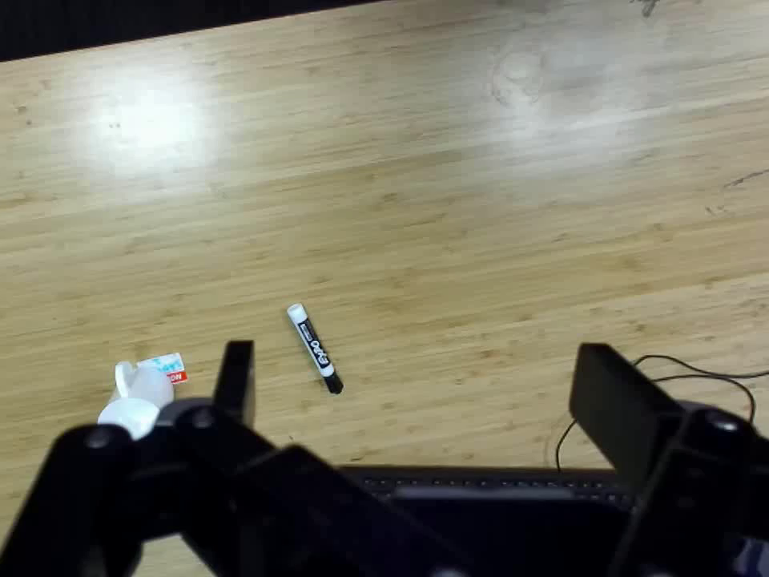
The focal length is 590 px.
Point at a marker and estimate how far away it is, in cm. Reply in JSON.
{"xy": [298, 315], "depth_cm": 64.7}
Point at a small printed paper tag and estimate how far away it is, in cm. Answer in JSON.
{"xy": [167, 363], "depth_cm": 67.7}
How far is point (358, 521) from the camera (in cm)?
8.1
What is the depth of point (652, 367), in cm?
72.5
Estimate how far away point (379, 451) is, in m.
0.742
